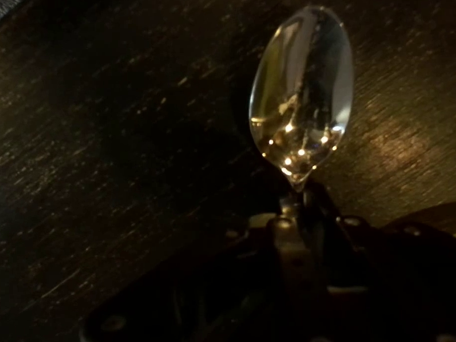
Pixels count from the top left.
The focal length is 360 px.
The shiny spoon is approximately 42 mm in width.
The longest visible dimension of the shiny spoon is 69 mm.
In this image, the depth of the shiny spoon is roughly 149 mm.
